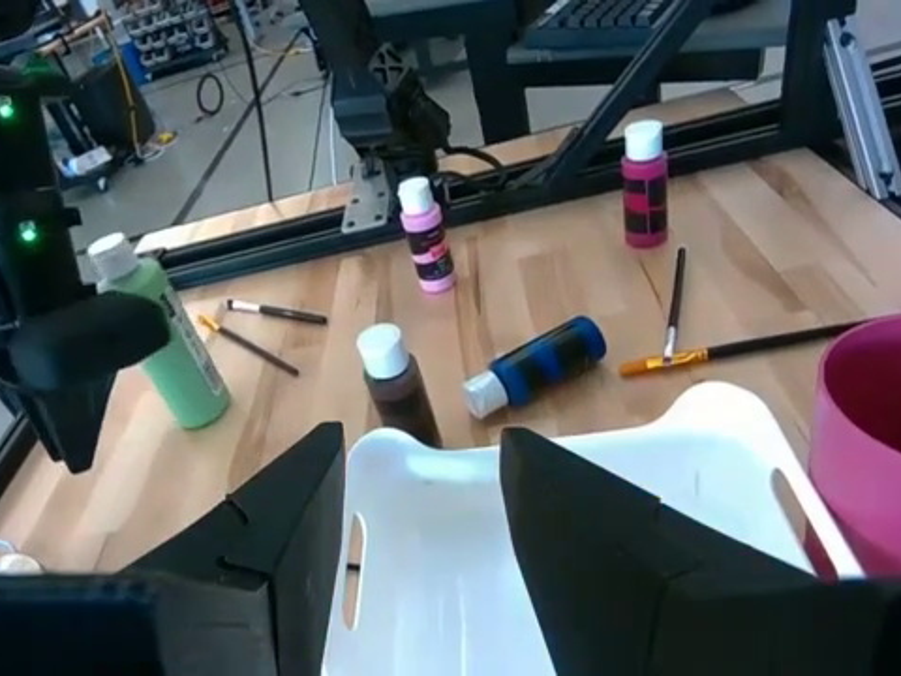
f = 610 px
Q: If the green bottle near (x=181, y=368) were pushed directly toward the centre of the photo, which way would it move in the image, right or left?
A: right
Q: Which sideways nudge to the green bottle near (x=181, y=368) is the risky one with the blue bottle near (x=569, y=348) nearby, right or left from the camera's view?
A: right
